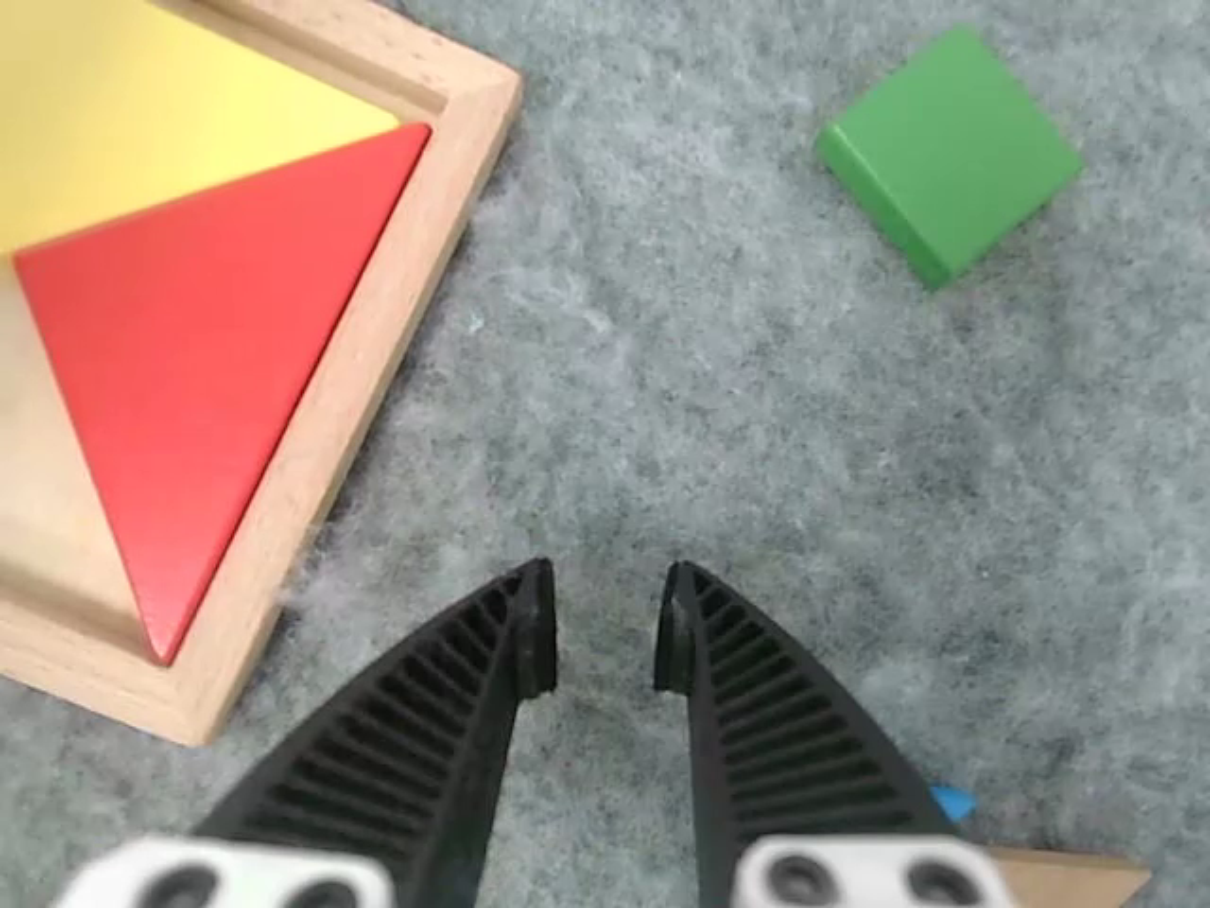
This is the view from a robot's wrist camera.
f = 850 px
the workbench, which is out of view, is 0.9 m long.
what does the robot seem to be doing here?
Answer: putting together a shape puzzle
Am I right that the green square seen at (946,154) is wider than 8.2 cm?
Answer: no
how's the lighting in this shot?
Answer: bright and fairly even
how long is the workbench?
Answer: the workbench is 0.9 m long.
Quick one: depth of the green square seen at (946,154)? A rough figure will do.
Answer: approx. 15 cm
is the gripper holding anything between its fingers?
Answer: no, it's empty
